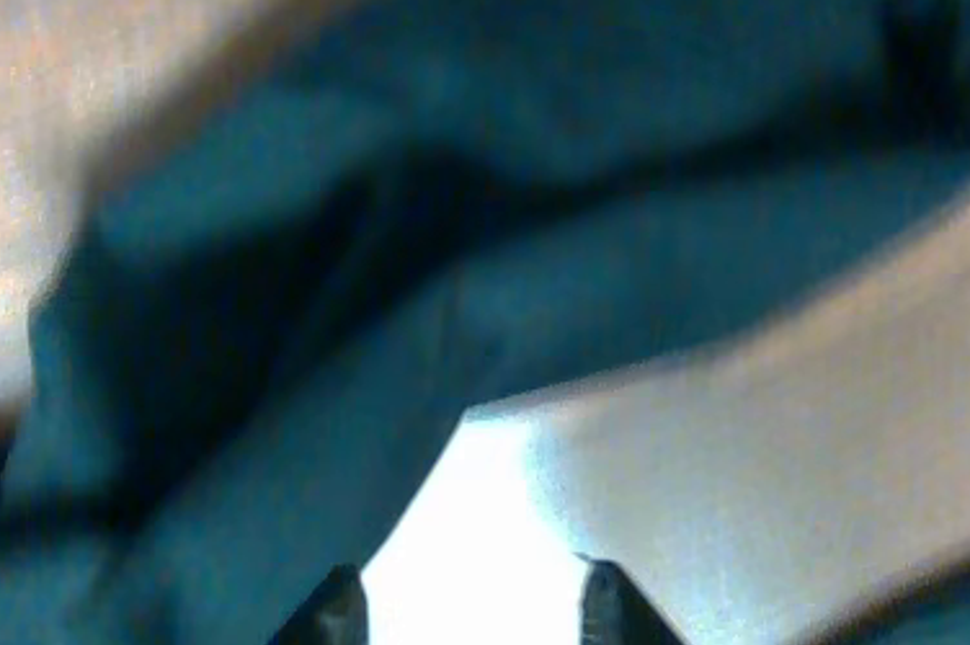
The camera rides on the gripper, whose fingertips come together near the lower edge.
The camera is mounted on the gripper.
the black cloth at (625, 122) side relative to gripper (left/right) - Right.
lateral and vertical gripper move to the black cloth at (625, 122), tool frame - Right: 31 mm, up: 36 mm.
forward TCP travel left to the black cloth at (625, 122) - 108 mm.
